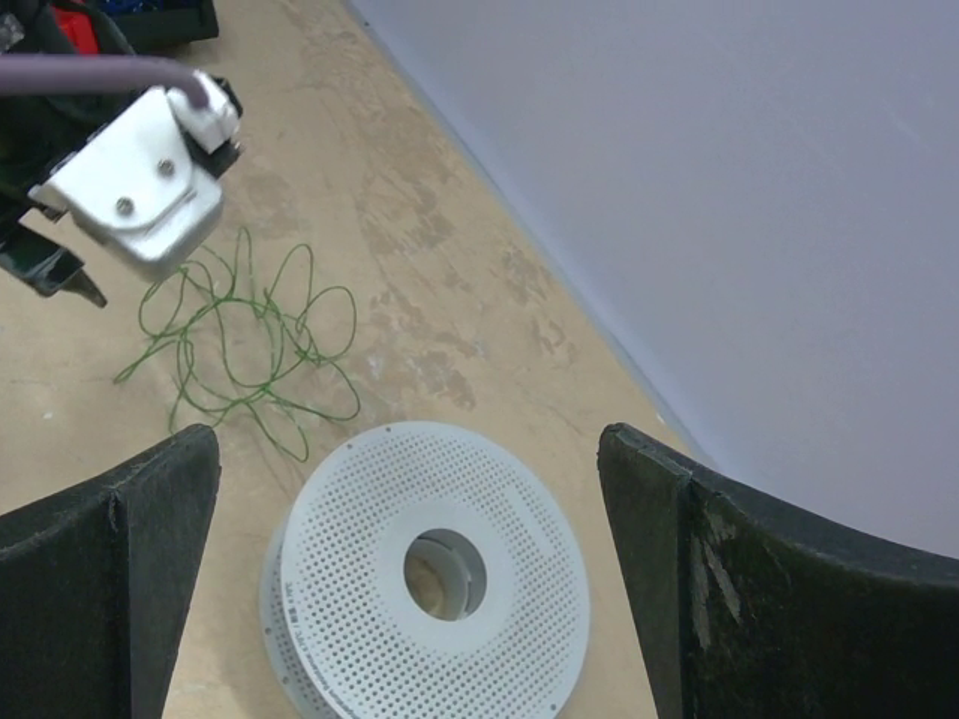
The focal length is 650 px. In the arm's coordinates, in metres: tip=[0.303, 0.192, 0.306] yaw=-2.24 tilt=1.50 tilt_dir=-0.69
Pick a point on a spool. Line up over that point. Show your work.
Spool: pixel (400, 640)
Where the gripper would land: (228, 665)
Error right in the image ≈ 0.083 m
Error up in the image ≈ 0.007 m
Image right, in the arm's axes = (cos(yaw), sin(yaw)) = (cos(-2.24), sin(-2.24)) = (-0.620, -0.784)
Image up, in the arm's axes = (-sin(yaw), cos(yaw)) = (0.784, -0.620)
Move = error right × image right + error up × image up = 0.083 × (-0.620, -0.784) + 0.007 × (0.784, -0.620) = (-0.046, -0.069) m
Target = tip + move = (0.303, 0.192) + (-0.046, -0.069) = (0.257, 0.123) m
Length of the move = √((-0.046)² + (-0.069)²) = 0.083 m
Lined up already (within 0.02 m)? 0.083 ≥ 0.02, so no
